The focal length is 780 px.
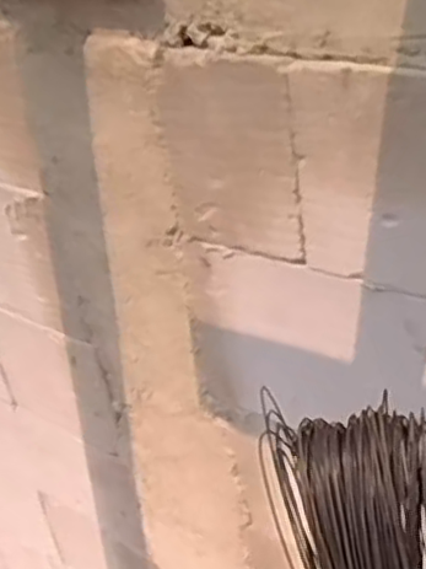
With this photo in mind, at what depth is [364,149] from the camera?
604 millimetres

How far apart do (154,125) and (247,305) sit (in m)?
0.189

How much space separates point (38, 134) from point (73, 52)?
4.31 inches

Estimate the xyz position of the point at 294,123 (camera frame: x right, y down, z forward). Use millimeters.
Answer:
(66, -127, 638)

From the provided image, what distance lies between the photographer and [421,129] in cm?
56.1

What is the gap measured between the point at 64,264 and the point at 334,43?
0.489 metres

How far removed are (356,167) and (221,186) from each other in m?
0.154

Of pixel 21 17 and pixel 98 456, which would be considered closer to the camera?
pixel 21 17

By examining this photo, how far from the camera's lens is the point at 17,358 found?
1.185 meters

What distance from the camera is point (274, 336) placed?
2.509 ft

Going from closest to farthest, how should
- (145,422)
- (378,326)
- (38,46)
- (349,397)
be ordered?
1. (378,326)
2. (349,397)
3. (38,46)
4. (145,422)

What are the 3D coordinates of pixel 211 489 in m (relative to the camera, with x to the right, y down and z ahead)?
(-0.002, 0.255, 0.958)

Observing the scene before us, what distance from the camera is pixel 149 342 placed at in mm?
920

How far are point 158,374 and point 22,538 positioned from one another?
796 mm

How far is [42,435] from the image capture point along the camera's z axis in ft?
4.105

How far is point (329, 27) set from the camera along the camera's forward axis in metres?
0.594

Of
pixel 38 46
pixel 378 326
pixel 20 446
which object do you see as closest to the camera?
pixel 378 326

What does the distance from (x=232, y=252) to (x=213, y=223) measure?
33 millimetres

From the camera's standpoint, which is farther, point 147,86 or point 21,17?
point 21,17

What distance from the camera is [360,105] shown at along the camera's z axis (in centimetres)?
59.1

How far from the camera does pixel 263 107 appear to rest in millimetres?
651

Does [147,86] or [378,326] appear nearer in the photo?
[378,326]

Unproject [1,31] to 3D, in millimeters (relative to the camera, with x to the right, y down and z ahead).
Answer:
(-216, -259, 869)
